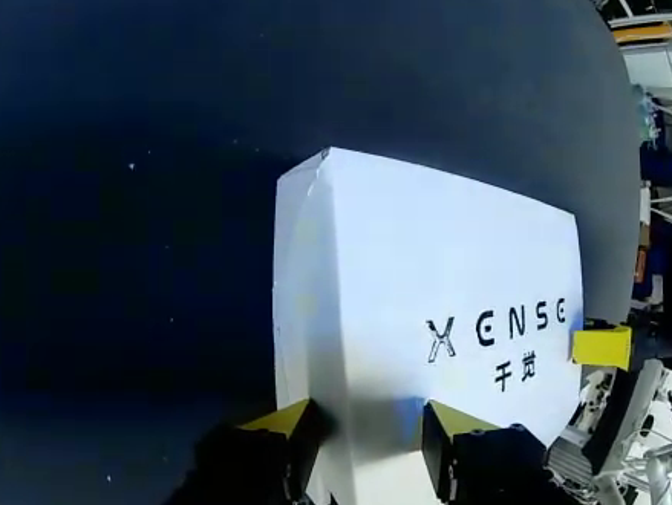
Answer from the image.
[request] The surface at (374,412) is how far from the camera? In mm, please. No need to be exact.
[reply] 90
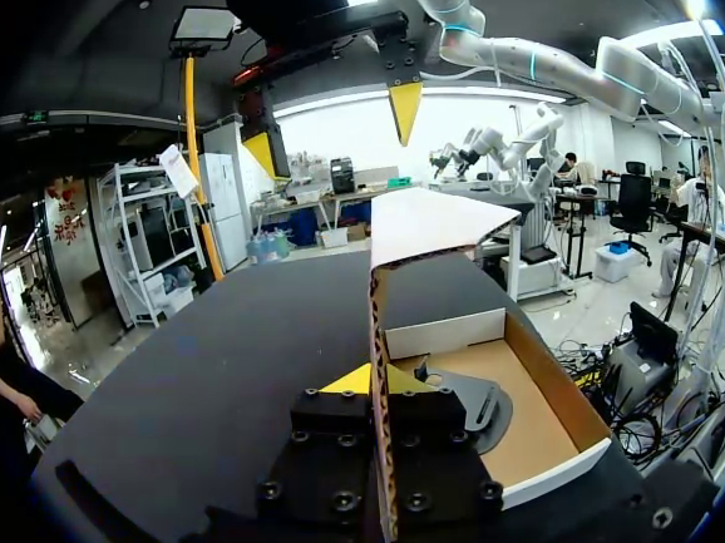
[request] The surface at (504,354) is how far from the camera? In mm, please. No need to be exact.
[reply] 244
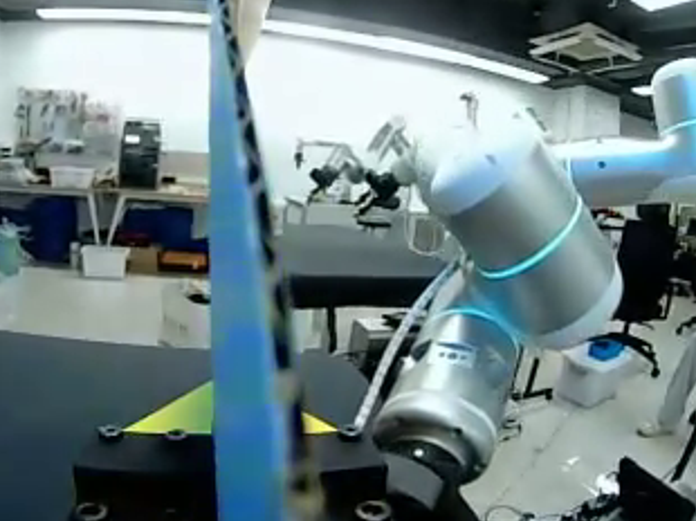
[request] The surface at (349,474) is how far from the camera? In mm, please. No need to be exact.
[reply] 81
